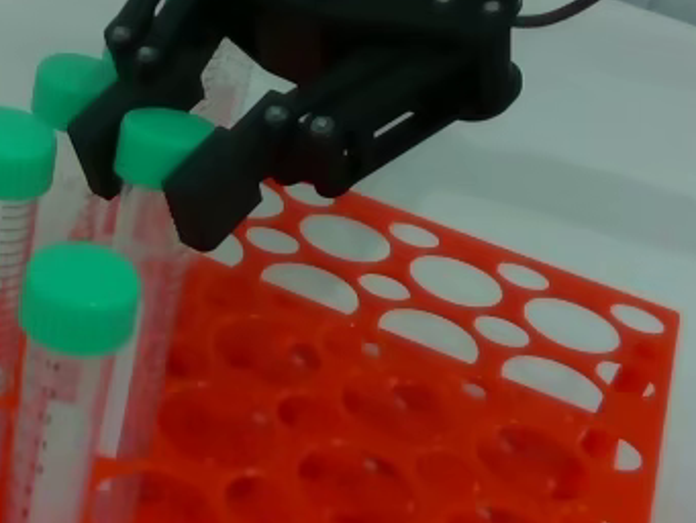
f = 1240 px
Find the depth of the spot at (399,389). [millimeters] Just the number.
336
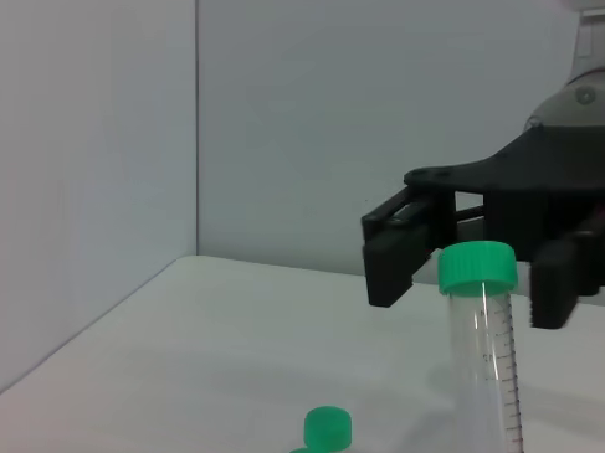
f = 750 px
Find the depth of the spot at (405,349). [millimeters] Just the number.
660
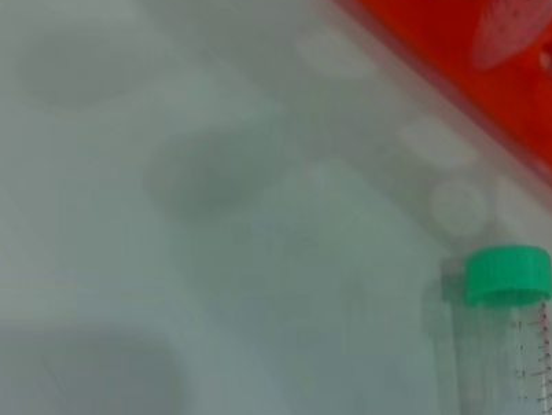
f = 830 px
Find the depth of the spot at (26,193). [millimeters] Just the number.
186
